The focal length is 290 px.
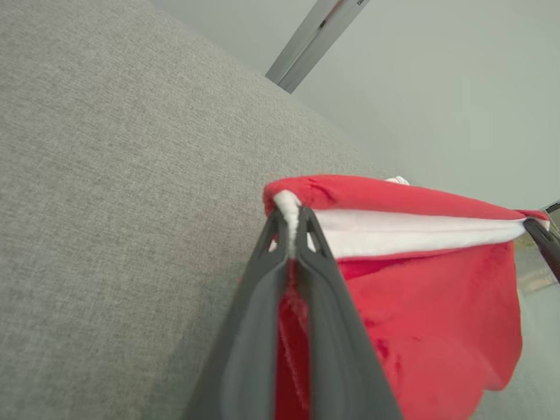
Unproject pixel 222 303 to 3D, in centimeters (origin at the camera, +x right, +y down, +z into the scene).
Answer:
(-2.9, 4.7, 14.5)

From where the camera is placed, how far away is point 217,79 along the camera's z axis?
9.94 inches

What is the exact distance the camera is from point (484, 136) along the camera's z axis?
0.74 metres

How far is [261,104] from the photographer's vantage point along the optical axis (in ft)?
0.90

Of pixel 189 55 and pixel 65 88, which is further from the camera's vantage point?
pixel 189 55

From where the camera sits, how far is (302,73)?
0.62m

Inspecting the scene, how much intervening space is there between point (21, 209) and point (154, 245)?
54mm

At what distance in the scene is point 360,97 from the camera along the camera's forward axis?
662 mm

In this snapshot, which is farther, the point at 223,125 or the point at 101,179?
the point at 223,125

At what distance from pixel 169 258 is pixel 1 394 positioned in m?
0.07

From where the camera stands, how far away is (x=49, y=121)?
0.14 m

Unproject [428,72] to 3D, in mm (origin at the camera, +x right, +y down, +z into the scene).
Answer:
(331, -308, 612)

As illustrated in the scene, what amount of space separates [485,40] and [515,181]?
52.2cm

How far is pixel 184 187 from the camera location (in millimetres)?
165

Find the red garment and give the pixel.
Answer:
(434, 303)

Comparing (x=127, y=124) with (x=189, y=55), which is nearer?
(x=127, y=124)

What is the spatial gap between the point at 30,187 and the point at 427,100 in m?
0.76

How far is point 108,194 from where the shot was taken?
13.7 cm
